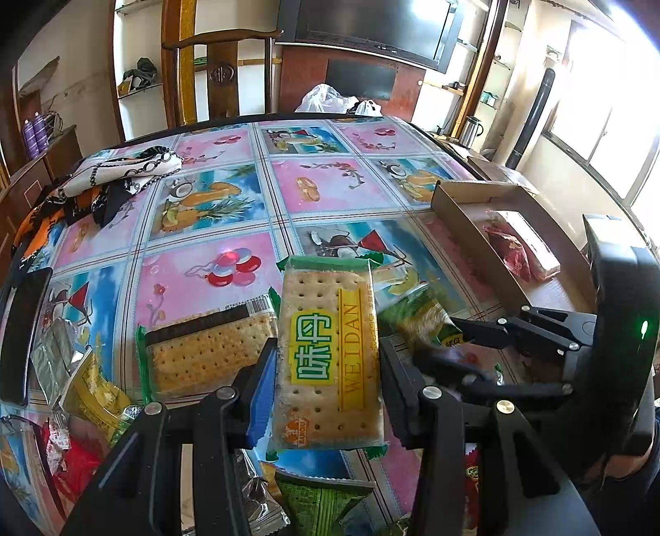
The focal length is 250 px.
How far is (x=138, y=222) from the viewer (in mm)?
218

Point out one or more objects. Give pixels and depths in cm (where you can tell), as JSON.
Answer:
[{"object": "WEIDAN cracker pack", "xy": [328, 351], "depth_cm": 10.8}, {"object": "dark phone", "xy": [21, 330]}, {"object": "patterned cloth", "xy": [111, 182]}, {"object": "cardboard box", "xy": [466, 215]}, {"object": "wooden chair", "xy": [223, 70], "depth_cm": 64.8}]

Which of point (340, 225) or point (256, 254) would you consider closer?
point (256, 254)

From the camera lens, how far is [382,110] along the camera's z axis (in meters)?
1.51

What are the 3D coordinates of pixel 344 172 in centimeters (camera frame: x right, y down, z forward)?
(2.1, -14.1, 32.1)

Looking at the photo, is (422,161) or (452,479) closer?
(452,479)

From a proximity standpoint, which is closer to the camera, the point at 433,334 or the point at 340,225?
the point at 433,334

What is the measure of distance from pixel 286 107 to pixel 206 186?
1353mm

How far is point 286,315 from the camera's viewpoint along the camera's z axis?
11.8 centimetres

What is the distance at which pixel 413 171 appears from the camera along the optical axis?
1.166 ft

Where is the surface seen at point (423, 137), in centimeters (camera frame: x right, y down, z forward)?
(19.3, -28.8, 43.8)

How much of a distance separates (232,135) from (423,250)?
0.37 metres

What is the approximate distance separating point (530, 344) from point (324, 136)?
424 mm

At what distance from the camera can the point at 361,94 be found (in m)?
1.35

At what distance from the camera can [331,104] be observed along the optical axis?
111.3cm

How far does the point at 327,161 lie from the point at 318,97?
1153mm

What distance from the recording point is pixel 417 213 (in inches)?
11.26

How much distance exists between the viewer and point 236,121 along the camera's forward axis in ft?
1.35
